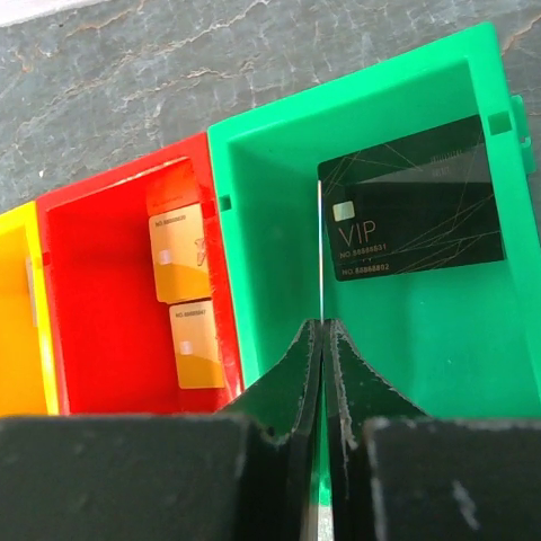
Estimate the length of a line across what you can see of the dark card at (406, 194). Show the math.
Real span: about 6.3 cm
Opposite edges: (397, 139), (420, 269)
Apparent span = sqrt((420 - 397)^2 + (269 - 139)^2) = 132 px
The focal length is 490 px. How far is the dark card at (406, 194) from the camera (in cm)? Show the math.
Depth = focal length * real span / apparent span = 490 * 6.3 / 132 = 23.4 cm
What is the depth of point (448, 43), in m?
0.167
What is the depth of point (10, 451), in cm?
3.2
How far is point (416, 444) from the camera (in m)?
0.032
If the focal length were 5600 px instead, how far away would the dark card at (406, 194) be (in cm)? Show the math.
Depth = focal length * real span / apparent span = 5600 * 6.3 / 132 = 267.3 cm
